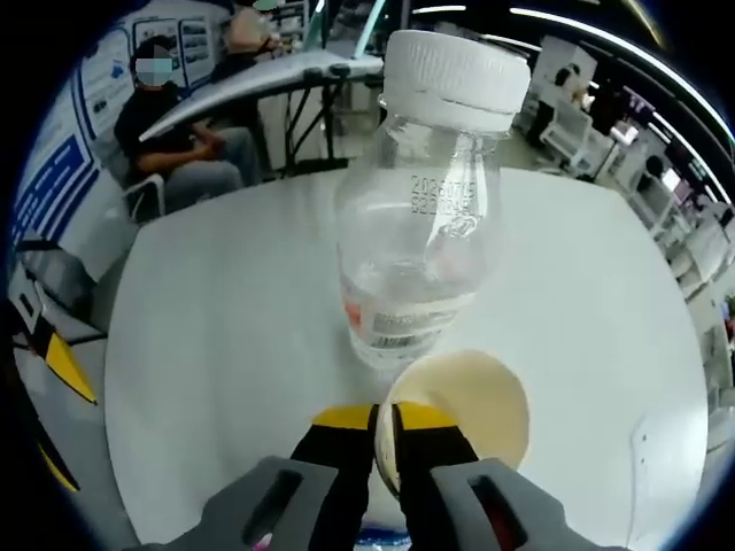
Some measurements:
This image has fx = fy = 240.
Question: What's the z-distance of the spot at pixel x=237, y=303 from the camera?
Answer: 0.183 metres.

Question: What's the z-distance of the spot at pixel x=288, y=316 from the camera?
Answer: 0.181 metres.

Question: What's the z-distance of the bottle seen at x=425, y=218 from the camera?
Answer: 0.057 metres.

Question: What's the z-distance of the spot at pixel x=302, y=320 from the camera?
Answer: 0.181 metres.

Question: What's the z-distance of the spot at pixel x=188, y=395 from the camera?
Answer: 0.136 metres.

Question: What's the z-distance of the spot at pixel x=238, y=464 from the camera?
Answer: 0.116 metres.

